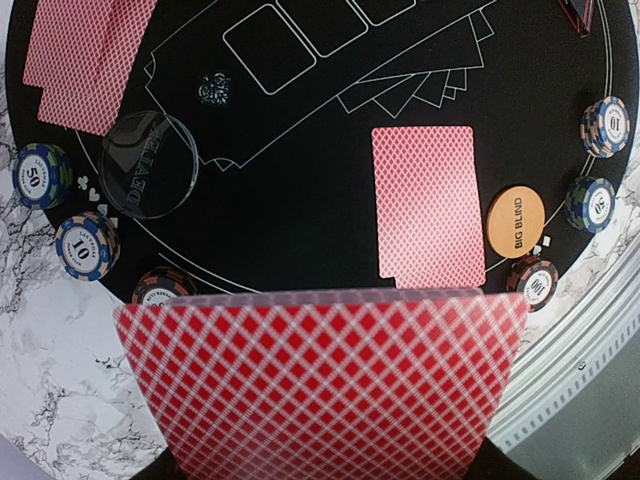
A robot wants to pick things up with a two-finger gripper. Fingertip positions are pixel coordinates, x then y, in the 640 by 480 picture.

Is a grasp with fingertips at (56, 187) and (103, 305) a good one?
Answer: No

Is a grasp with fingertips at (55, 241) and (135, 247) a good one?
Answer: Yes

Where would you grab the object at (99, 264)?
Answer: [[78, 285], [113, 196]]

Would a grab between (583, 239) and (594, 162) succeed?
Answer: Yes

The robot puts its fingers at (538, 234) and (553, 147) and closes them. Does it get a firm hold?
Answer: No

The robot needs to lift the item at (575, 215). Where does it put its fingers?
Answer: [[574, 241], [592, 162]]

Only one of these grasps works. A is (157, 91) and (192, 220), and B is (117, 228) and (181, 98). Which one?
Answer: A

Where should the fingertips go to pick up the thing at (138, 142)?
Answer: [[139, 94], [160, 234]]

